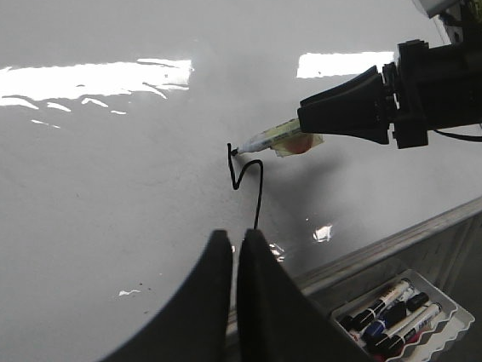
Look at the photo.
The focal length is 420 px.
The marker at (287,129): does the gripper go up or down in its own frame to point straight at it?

down

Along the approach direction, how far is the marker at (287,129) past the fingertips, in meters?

0.243 meters

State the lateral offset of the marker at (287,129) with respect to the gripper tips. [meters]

0.046 meters right

